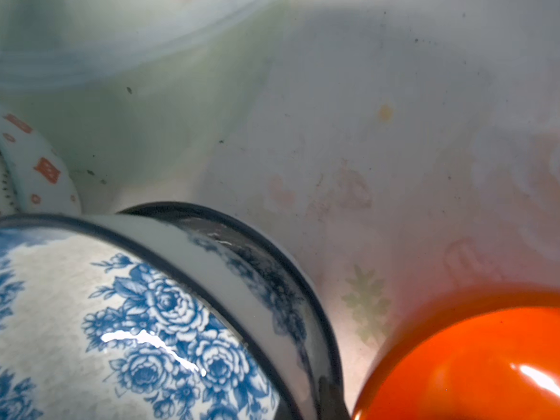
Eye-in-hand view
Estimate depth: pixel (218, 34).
15.9 cm
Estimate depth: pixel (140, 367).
12.9 cm
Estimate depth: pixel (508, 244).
13.5 cm
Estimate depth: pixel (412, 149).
14.2 cm
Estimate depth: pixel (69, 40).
18.1 cm
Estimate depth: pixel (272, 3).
15.1 cm
